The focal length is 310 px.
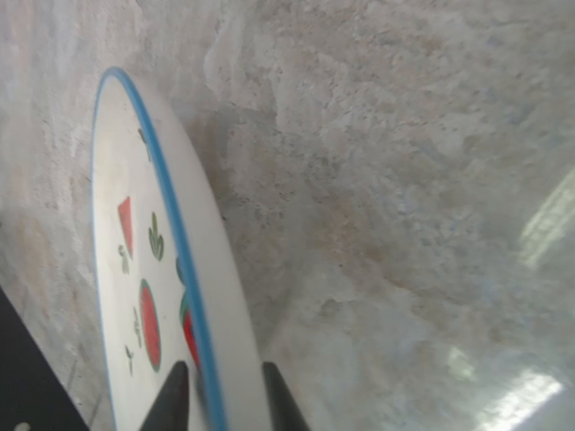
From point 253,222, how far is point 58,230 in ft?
0.620

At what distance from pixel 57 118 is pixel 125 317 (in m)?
0.156

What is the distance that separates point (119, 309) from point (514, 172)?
0.656 feet

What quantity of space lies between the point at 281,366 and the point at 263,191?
0.269 ft

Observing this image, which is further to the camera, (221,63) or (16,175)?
(16,175)

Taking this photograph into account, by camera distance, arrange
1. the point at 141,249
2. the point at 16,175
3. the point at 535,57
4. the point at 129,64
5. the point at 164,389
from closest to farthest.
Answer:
the point at 164,389 < the point at 535,57 < the point at 141,249 < the point at 129,64 < the point at 16,175

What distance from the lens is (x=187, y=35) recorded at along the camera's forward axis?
0.505 feet

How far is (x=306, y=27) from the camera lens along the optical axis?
132 millimetres

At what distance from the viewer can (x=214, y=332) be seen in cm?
6.4

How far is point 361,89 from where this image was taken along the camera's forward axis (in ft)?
0.420

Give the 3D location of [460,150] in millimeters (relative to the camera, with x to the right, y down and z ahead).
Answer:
(57, -21, 120)

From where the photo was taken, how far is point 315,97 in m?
0.134

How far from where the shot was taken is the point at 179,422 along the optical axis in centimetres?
7.1

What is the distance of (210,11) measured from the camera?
147 mm

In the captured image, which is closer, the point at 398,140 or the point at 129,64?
the point at 398,140

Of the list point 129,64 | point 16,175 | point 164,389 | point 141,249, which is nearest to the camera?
point 164,389

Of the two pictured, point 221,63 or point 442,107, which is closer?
point 442,107

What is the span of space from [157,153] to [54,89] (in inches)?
8.37

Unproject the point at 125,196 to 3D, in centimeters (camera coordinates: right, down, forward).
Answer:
(-8.7, -0.9, 15.2)

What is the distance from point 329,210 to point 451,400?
0.079 metres

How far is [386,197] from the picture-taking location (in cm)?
13.0

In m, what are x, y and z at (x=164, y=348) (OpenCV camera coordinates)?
(-0.056, 0.056, 0.134)

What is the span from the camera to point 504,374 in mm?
126
